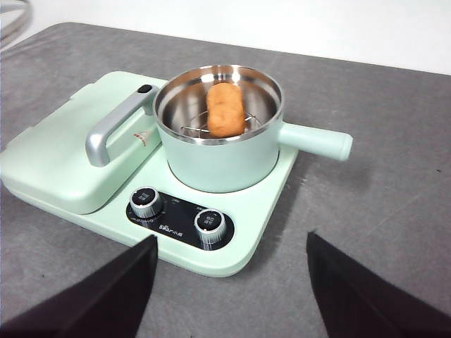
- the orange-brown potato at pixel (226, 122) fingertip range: 260mm.
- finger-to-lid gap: 354mm.
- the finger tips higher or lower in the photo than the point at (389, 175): Lower.
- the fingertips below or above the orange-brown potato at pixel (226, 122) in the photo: Below.
